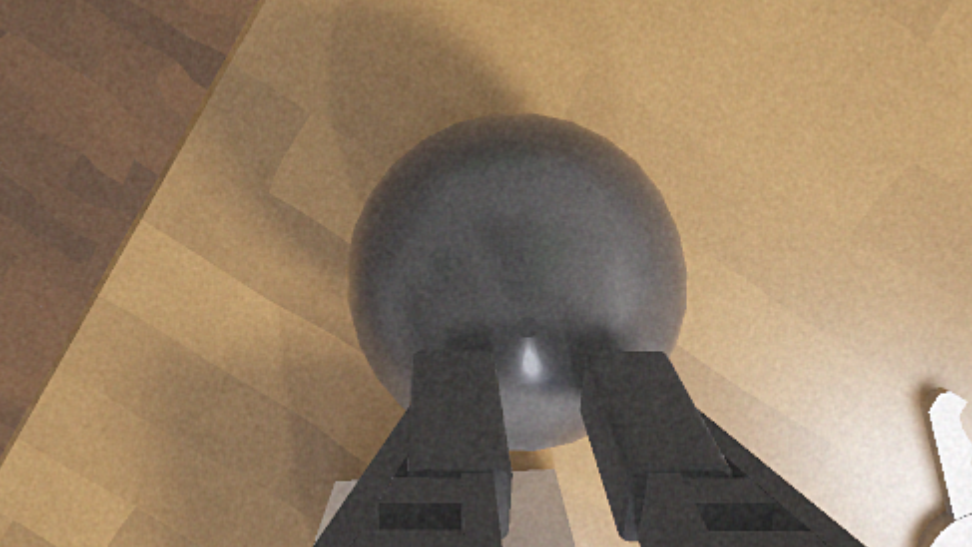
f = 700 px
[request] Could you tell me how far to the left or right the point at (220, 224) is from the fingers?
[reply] Just about 6 centimeters to the left.
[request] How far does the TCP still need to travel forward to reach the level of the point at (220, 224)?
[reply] Roughly 6 centimeters ahead of the tips.
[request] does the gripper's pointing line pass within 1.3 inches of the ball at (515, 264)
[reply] yes
